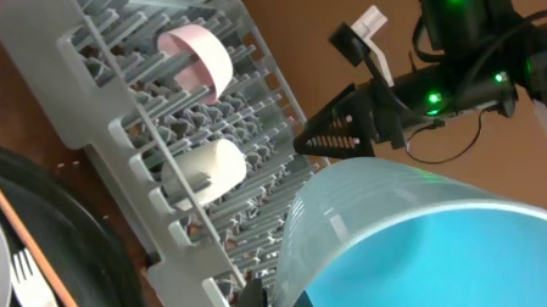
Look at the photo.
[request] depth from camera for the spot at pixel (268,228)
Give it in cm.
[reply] 57.2 cm
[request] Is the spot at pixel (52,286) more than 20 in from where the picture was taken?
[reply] Nope
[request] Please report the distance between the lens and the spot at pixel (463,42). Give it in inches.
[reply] 14.3 in
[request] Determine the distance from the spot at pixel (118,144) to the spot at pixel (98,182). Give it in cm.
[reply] 5.9 cm
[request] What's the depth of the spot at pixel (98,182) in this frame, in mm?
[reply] 432 mm
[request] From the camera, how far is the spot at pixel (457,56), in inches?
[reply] 14.6 in
